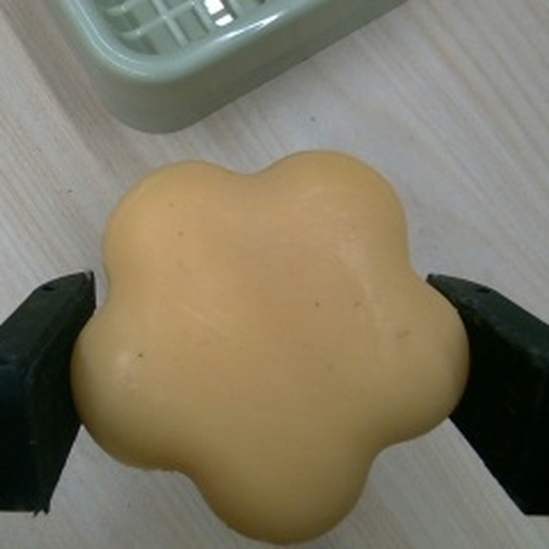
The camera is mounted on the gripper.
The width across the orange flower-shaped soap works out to 58 millimeters.
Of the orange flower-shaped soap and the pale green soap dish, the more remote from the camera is the pale green soap dish.
